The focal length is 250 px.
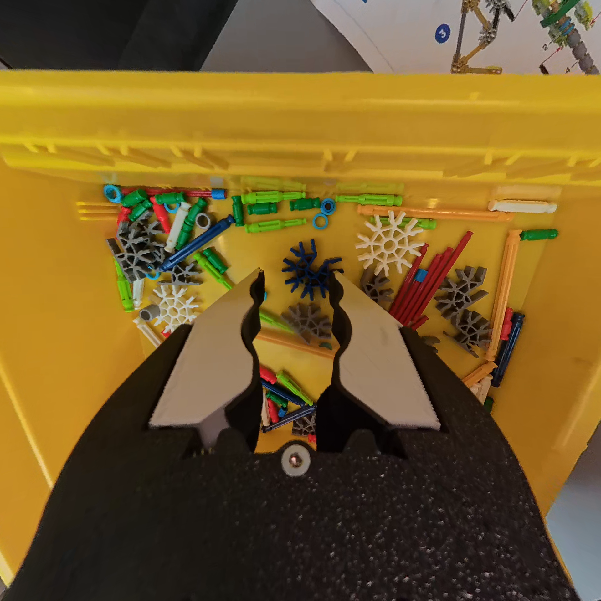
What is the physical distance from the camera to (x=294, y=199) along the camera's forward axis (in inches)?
5.70

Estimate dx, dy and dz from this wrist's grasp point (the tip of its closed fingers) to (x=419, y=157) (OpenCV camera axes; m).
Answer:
(0.038, -0.031, -0.073)

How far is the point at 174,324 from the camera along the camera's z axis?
0.570ft

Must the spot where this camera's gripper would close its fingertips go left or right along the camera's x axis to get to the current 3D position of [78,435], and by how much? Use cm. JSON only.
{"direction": "left", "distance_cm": 12.8}

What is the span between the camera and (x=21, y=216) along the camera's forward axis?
11.0cm

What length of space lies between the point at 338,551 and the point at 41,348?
0.16 meters

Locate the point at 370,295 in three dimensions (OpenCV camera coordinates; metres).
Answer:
(0.045, -0.004, 0.162)

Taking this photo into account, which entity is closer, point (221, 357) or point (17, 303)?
point (221, 357)

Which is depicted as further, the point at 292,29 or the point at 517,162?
the point at 292,29

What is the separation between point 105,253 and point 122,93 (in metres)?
0.13

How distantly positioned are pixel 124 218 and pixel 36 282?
0.186 ft

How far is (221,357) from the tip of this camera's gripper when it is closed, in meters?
0.08

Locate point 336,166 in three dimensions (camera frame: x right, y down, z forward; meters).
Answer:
(0.013, -0.048, 0.090)

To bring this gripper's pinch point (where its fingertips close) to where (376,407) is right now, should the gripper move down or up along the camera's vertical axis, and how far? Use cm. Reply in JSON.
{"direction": "down", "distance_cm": 4.3}

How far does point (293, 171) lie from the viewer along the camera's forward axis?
0.10m

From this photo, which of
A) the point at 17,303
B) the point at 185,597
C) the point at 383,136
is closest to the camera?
the point at 185,597

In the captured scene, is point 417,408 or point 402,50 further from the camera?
point 402,50

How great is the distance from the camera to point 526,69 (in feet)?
0.41

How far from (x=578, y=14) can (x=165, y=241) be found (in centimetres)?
23.8

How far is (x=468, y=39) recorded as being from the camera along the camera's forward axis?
121 millimetres

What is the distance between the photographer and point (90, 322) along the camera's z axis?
147 mm

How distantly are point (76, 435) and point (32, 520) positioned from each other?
0.125ft

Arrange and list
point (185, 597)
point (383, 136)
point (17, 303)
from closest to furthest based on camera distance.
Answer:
point (185, 597)
point (383, 136)
point (17, 303)

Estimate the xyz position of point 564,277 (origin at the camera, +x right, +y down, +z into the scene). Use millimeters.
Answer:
(144, -13, 138)

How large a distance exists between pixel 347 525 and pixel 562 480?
0.625 ft

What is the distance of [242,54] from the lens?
129 mm

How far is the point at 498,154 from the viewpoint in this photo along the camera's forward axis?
0.240ft
